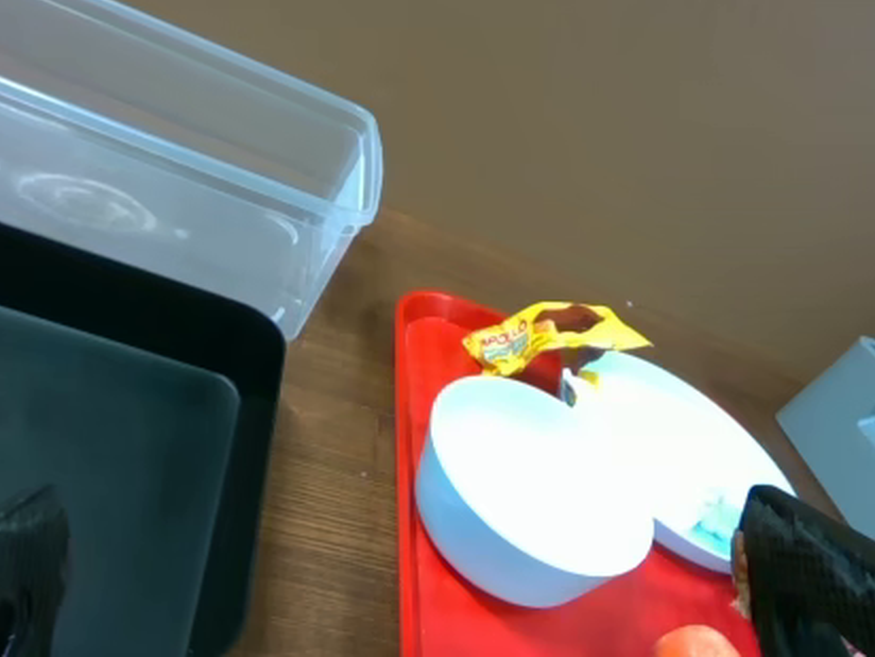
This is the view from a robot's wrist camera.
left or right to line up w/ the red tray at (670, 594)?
Right.
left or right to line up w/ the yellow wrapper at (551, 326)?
Right.
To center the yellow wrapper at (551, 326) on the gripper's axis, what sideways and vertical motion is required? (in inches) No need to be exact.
4 inches right; 6 inches down.
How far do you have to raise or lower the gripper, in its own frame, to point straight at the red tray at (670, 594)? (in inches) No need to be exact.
9 inches down.
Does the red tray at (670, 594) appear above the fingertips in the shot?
No.
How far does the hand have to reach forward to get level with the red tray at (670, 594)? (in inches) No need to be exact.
7 inches.
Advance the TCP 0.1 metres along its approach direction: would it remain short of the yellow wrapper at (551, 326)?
Yes.
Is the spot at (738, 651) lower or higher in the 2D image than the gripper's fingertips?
Lower.
